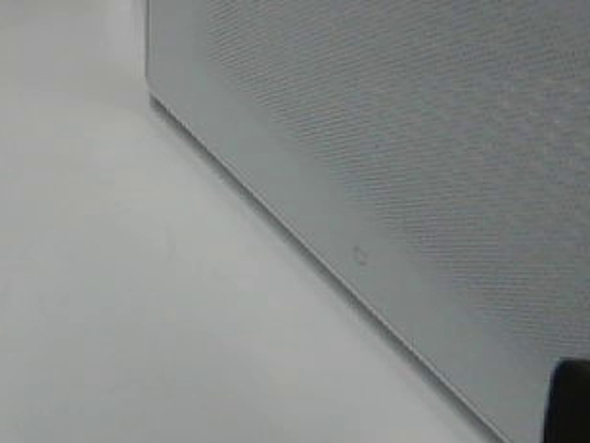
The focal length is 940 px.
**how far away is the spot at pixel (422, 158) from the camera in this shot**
Its depth is about 374 millimeters.

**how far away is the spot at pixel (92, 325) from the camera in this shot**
Its depth is about 436 millimeters.

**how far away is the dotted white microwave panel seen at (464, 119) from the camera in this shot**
Its depth is about 348 millimeters.

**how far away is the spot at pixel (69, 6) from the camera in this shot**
Its depth is about 601 millimeters.

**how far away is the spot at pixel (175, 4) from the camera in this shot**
Its depth is about 475 millimeters.

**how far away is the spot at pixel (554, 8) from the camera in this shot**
Its depth is about 300 millimeters.

